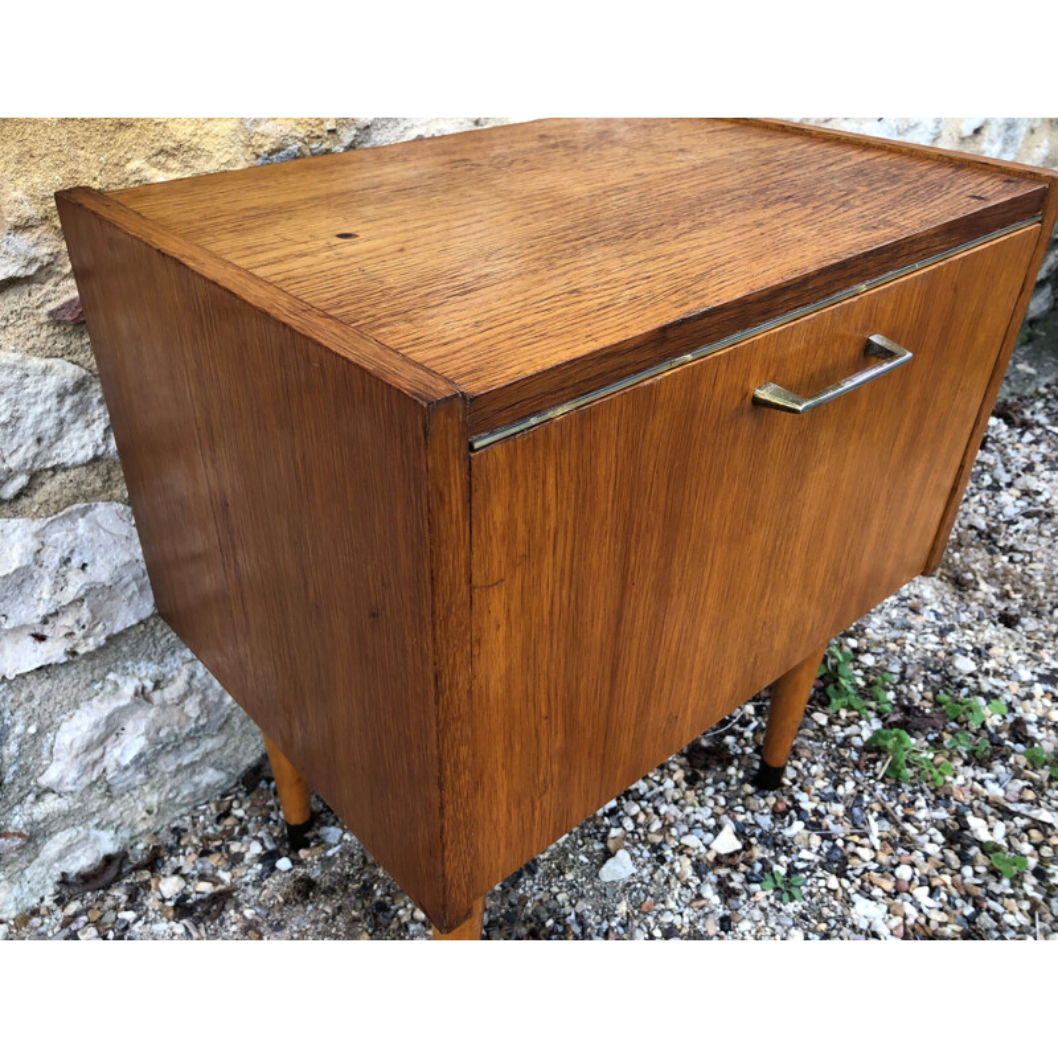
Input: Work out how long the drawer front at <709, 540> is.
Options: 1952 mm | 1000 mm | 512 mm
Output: 512 mm
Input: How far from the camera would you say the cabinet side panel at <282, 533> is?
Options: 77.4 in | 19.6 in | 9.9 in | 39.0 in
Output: 39.0 in
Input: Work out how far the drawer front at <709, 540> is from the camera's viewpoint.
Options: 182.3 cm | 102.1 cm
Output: 102.1 cm
